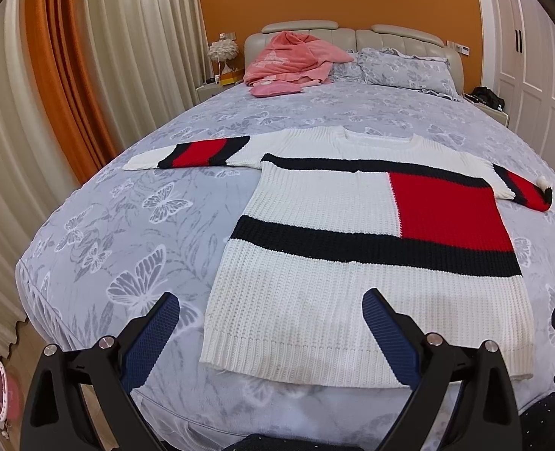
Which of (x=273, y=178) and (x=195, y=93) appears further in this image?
(x=195, y=93)

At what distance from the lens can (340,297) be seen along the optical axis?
221mm

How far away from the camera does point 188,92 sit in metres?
1.727

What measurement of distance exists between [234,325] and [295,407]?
0.098m

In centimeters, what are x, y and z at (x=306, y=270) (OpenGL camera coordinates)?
(3.1, -4.9, -24.7)

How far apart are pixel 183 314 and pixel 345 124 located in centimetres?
60.1

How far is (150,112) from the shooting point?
136.2cm

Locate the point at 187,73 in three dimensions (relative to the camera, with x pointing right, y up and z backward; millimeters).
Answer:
(-794, 1377, -1662)

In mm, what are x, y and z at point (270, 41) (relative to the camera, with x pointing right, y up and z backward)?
(-43, 1458, -1419)

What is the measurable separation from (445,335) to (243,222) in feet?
0.918

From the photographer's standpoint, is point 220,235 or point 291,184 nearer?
point 220,235

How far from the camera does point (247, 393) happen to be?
0.160m

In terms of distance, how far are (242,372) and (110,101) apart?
5.262ft

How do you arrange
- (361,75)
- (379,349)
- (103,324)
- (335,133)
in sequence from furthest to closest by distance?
(361,75), (335,133), (103,324), (379,349)

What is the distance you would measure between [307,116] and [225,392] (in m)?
0.717

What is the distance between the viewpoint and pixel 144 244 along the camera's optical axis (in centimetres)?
30.7

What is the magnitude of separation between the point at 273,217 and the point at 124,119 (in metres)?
1.492

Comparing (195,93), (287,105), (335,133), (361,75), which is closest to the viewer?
(335,133)

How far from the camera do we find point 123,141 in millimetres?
1210

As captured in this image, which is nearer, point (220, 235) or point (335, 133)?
point (220, 235)

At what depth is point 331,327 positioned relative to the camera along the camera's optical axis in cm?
19.9

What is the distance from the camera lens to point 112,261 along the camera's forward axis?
0.941ft

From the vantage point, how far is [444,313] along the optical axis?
0.186 metres
